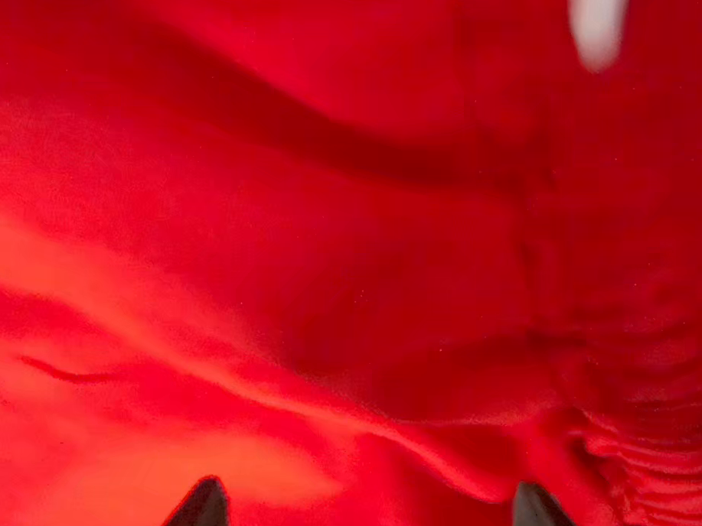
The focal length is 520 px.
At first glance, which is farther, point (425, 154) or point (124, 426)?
point (124, 426)

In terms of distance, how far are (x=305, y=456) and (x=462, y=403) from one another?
0.168ft

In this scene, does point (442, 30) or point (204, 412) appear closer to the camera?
point (442, 30)

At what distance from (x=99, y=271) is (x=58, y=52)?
0.04 meters

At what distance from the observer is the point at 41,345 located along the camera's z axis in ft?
0.48

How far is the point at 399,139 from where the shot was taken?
0.333 ft

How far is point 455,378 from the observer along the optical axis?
0.12 meters

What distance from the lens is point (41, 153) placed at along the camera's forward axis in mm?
108

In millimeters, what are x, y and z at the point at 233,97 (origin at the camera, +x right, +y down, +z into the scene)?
(-23, -31, 101)

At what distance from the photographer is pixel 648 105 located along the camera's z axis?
92 millimetres

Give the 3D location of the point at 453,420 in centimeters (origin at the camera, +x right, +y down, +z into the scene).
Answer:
(2.5, 3.5, 12.7)

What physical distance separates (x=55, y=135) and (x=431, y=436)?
107 millimetres

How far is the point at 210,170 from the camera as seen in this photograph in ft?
0.35

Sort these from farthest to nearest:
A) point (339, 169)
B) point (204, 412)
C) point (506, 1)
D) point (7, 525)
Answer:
point (7, 525), point (204, 412), point (339, 169), point (506, 1)

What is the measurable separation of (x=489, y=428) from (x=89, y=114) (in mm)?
114

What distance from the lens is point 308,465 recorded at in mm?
151

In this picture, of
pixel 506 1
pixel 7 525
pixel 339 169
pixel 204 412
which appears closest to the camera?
pixel 506 1

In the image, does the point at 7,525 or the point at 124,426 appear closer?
the point at 124,426

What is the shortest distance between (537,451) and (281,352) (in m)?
0.07

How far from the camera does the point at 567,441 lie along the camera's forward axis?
0.424ft

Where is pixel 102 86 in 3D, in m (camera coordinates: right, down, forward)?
(-0.050, -0.034, 0.103)

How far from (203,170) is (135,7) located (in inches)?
1.25

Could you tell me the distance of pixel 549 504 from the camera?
8.4cm
